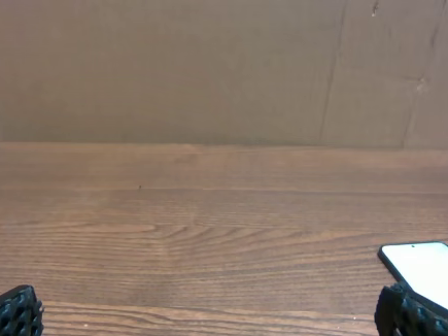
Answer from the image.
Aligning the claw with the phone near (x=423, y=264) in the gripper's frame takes 8.6 inches to the right and 5.6 inches down.
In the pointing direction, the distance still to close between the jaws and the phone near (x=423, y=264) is 7.5 inches.
